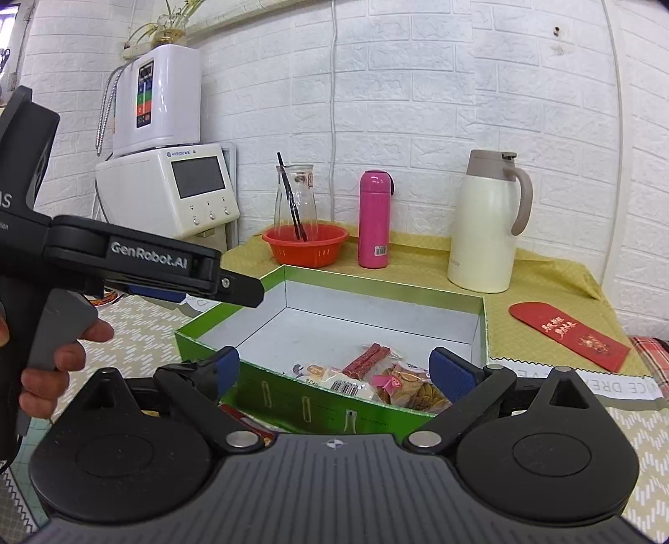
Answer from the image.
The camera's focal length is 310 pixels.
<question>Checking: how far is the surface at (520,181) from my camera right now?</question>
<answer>The surface at (520,181) sits 43.2 cm from the camera.</answer>
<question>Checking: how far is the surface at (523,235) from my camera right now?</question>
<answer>The surface at (523,235) sits 58.5 cm from the camera.</answer>
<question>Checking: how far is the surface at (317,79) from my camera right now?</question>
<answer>The surface at (317,79) sits 65.5 cm from the camera.</answer>
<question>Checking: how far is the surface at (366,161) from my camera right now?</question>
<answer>The surface at (366,161) sits 68.1 cm from the camera.</answer>
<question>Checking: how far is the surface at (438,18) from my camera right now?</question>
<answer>The surface at (438,18) sits 49.2 cm from the camera.</answer>
